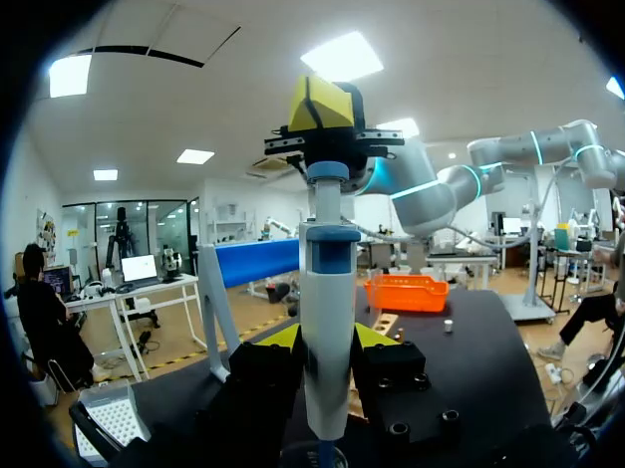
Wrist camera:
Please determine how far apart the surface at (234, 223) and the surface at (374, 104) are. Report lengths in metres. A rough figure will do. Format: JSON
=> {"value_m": 4.0}
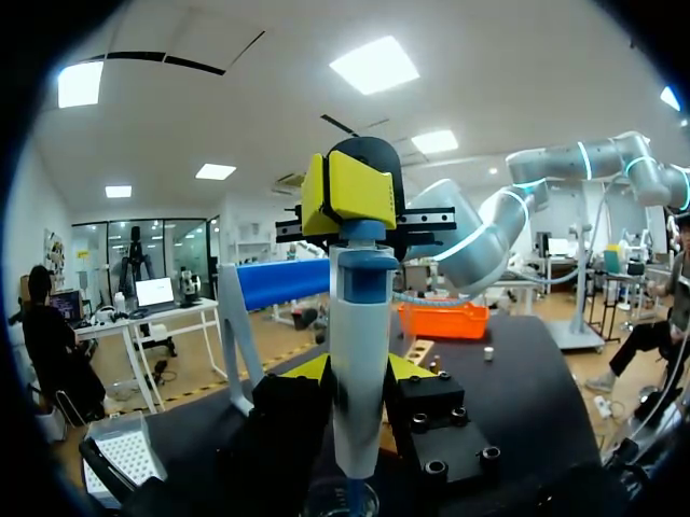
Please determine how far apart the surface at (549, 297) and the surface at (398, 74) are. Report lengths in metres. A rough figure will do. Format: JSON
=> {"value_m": 4.5}
